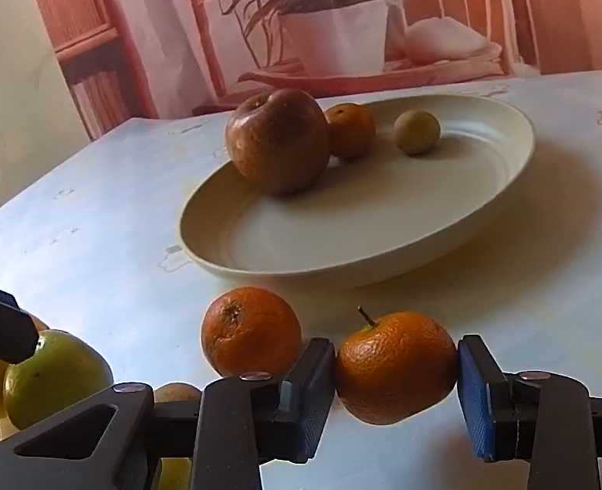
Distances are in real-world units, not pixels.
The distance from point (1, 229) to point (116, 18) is 39 cm.
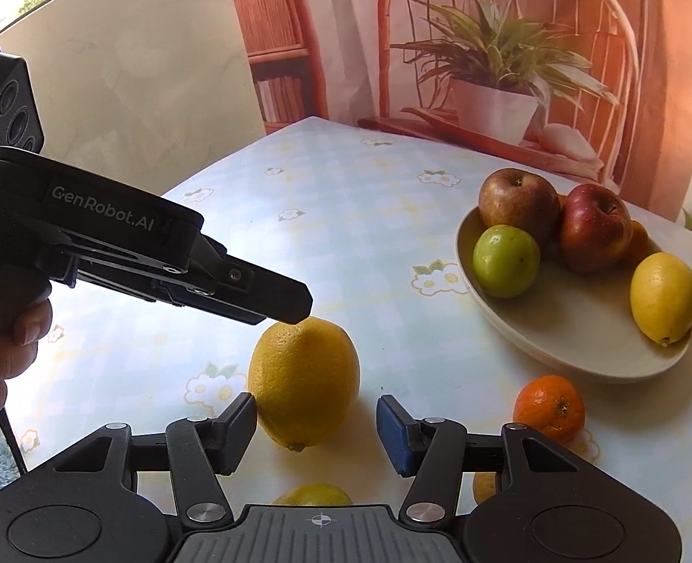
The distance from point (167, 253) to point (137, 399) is 16 cm.
